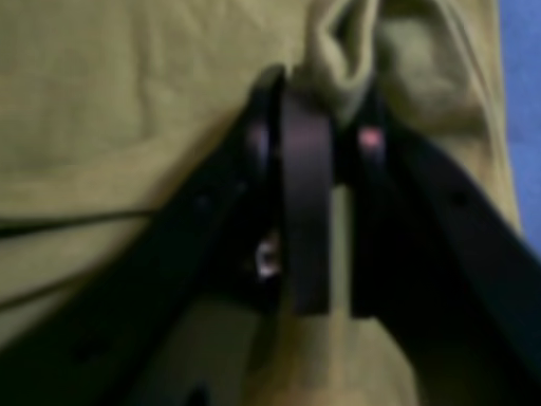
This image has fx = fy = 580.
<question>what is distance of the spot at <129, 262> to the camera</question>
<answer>~7 cm.</answer>
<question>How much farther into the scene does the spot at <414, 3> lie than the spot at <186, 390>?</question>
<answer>~4 cm.</answer>
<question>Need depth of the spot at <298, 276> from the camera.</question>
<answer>~10 cm.</answer>
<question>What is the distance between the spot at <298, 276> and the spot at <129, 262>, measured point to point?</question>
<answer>~3 cm.</answer>
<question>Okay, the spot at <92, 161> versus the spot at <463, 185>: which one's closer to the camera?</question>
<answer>The spot at <463, 185>.</answer>
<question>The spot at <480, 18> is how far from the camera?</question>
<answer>~13 cm.</answer>
